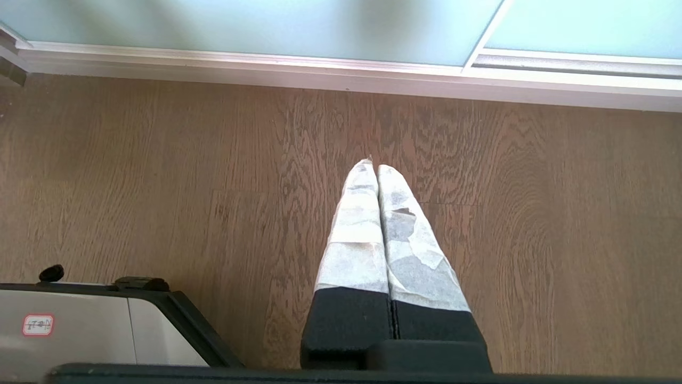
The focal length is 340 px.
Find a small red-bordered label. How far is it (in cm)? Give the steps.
Location: (38, 324)
Endpoints: (23, 325), (53, 325)
Span in the image = 53 - 23 = 30 px
True span ≈ 3.3 cm
Depth = focal length · true span / span in the image = 340 · 3.3 / 30 = 37.4 cm
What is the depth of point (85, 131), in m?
0.70
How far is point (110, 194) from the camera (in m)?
0.68
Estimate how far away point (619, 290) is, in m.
0.65
